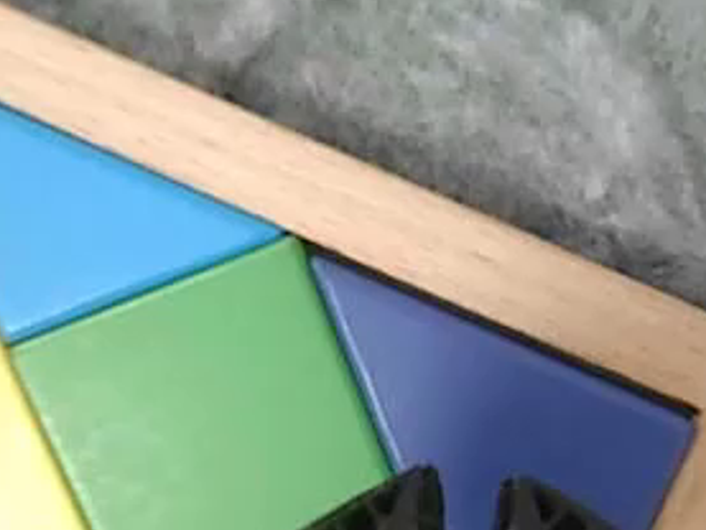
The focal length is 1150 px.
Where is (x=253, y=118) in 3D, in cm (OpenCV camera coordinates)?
(-1.1, -1.7, 13.5)

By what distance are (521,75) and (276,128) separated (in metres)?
0.030

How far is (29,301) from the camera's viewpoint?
0.454ft

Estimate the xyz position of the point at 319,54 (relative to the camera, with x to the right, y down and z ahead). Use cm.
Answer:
(-0.4, -2.5, 14.1)

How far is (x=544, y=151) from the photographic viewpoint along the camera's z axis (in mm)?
138

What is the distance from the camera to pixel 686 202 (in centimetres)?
13.6

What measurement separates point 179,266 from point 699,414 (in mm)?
63

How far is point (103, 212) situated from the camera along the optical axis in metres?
0.137

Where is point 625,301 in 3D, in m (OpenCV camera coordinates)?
(0.032, 0.004, 0.132)

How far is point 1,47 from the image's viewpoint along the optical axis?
0.138m

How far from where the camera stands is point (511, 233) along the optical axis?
0.435 feet

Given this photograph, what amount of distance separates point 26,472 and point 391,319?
4.6cm

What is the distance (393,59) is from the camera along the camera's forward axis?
0.140m

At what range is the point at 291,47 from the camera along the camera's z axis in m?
0.141

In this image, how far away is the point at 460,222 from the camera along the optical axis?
0.133 m

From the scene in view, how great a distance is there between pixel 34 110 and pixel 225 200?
0.077ft

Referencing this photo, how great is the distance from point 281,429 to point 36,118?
45 mm
